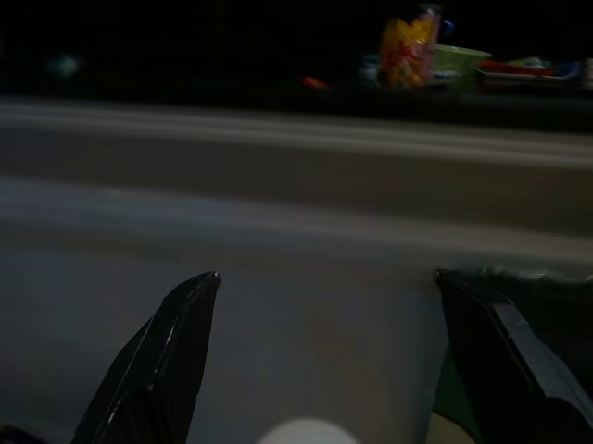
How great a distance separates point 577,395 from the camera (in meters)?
0.065

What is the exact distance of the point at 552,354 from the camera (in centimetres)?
7.3

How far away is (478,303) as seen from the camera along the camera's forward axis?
0.279 feet

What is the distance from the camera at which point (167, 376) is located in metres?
0.071

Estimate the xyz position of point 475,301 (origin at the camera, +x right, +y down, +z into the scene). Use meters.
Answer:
(0.041, 0.020, 0.086)

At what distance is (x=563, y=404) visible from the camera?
2.53 inches

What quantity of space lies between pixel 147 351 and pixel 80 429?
16 millimetres

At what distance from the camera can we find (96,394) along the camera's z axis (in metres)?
0.065

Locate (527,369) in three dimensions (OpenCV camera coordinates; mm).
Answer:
(42, 28, 68)

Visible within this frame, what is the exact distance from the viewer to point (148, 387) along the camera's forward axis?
65 millimetres

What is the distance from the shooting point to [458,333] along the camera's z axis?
93 mm

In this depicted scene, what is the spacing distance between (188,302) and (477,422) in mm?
71

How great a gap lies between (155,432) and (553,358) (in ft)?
0.260

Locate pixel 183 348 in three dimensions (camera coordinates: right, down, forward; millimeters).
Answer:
(-25, 29, 81)

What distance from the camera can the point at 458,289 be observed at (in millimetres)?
95
